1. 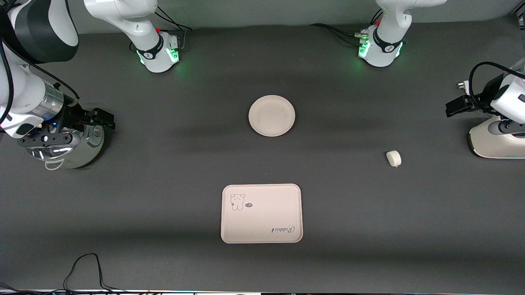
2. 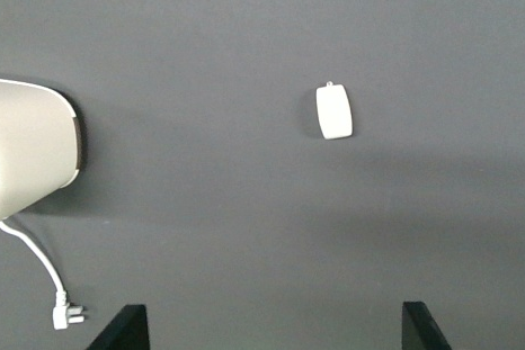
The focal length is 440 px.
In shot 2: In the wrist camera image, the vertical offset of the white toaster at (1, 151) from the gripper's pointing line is 55 mm up.
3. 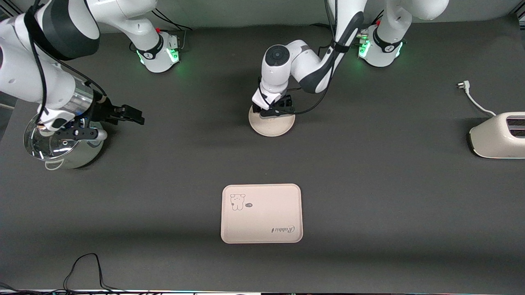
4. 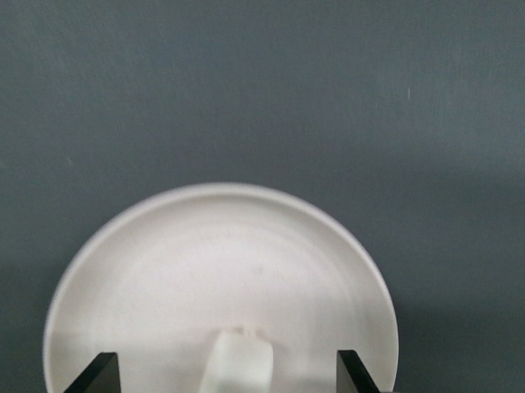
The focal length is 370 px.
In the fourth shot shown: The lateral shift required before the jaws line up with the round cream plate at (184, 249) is 31 mm to the left.
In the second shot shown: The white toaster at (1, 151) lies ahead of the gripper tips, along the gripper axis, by 262 mm.
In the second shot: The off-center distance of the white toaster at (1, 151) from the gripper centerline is 285 mm to the left.
